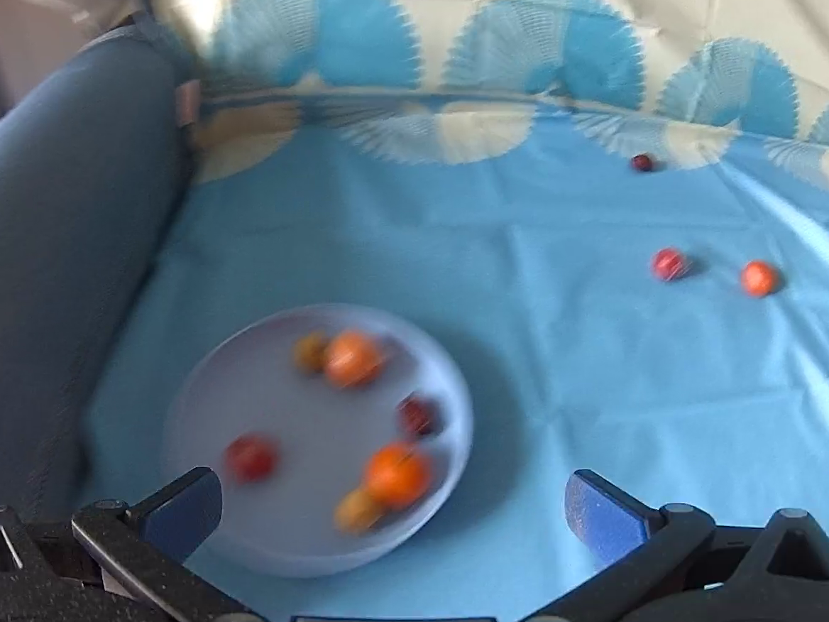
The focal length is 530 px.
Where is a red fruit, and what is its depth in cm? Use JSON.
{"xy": [252, 456], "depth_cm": 31.7}
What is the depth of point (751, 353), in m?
0.389
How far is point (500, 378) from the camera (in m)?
0.384
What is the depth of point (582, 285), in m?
0.442
